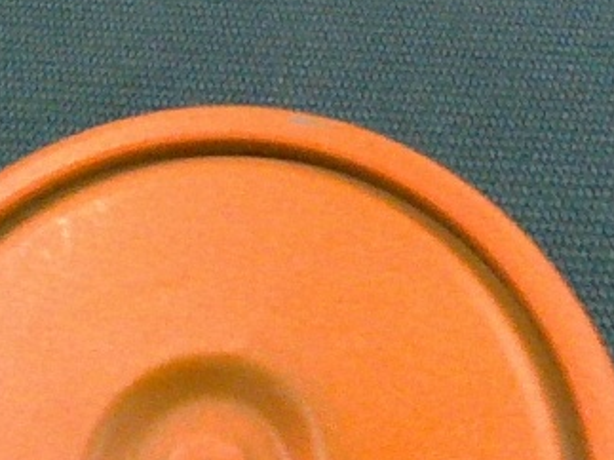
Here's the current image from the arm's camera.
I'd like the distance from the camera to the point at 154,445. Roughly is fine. Its depth is about 3 inches.
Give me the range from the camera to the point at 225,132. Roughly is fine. Its depth is about 3 inches.
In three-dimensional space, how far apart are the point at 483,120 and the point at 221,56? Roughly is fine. roughly 2 inches
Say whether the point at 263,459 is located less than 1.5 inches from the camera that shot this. nope
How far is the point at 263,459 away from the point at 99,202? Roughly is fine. Roughly 1 inch.
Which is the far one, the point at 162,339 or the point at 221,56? The point at 221,56.
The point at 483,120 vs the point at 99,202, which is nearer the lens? The point at 99,202 is in front.
